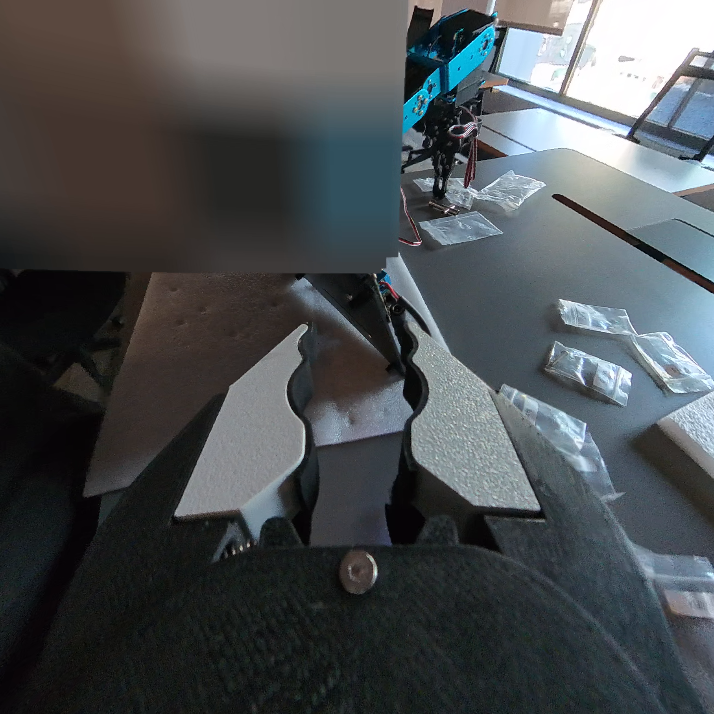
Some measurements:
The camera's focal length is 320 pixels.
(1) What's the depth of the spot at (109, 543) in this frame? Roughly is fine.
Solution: Depth: 2 inches.
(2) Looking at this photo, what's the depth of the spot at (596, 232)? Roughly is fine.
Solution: Looks like 16 inches.
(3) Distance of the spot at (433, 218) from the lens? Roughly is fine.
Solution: Estimated at 17 inches.
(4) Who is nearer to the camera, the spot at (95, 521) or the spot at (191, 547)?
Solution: That would be the spot at (191, 547).
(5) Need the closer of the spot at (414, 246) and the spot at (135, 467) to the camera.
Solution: It's the spot at (135, 467).
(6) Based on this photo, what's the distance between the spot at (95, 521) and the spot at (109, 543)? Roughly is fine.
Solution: 8 inches
